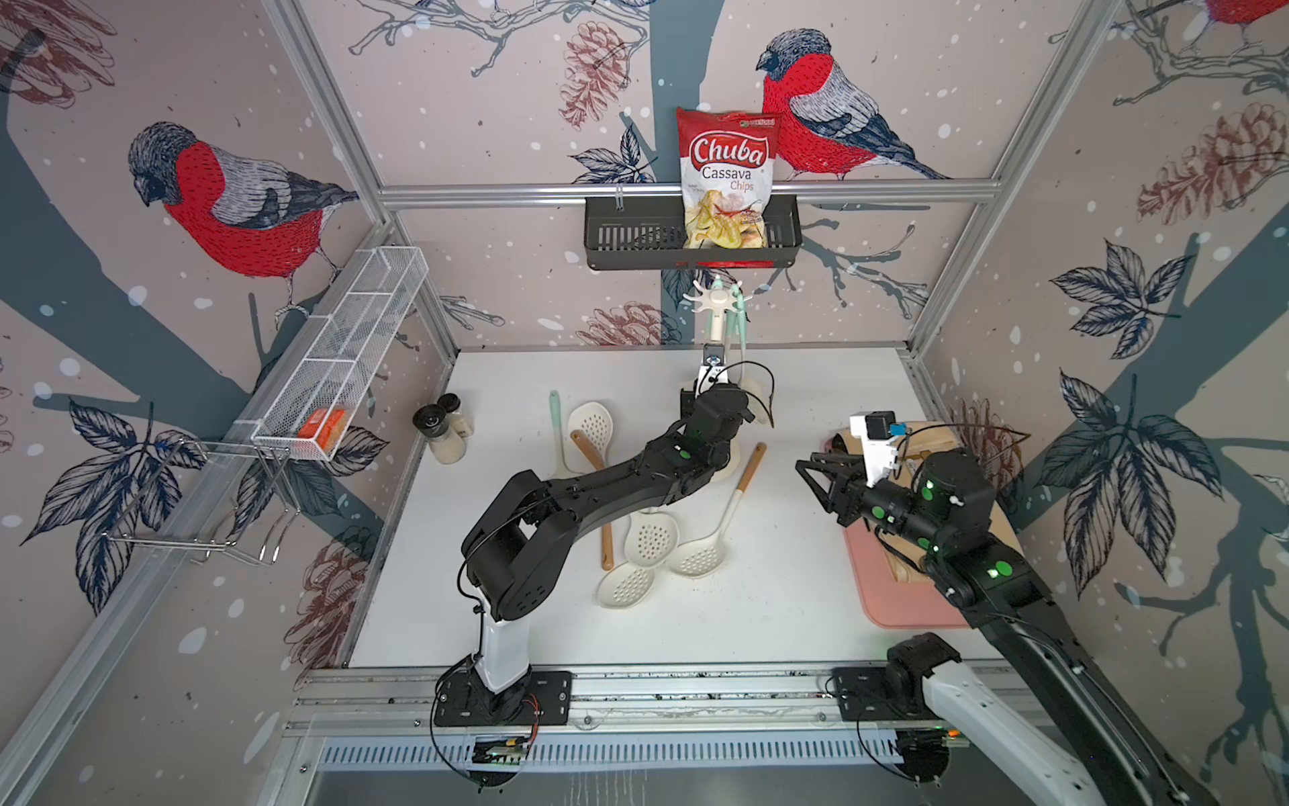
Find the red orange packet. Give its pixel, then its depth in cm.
(326, 426), 66.8 cm
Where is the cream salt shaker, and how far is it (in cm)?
(461, 426), 103.2 cm
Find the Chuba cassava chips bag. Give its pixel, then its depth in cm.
(728, 159), 83.0 cm
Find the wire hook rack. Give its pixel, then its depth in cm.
(210, 498), 57.3 cm
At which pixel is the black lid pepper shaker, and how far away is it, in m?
(430, 420), 0.957 m
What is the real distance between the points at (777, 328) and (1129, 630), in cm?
83.3
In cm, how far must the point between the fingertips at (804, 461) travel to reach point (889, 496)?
13.0
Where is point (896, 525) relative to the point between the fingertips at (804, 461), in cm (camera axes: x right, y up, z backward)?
7.8, -6.1, 11.3
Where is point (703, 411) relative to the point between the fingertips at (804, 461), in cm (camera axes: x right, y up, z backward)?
-15.2, 7.5, 6.5
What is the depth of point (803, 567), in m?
0.881
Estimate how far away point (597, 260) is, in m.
0.934
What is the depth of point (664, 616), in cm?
82.9
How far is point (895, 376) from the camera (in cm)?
117.6
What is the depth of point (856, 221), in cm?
104.8
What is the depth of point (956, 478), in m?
0.522
